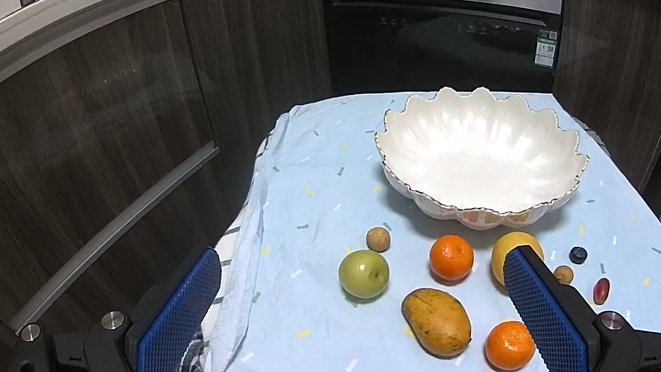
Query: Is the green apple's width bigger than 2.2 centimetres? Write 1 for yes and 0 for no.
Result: 1
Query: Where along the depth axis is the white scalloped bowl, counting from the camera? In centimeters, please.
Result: Approx. 48.9 centimetres.
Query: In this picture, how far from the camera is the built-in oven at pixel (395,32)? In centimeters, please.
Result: Approx. 79.9 centimetres.
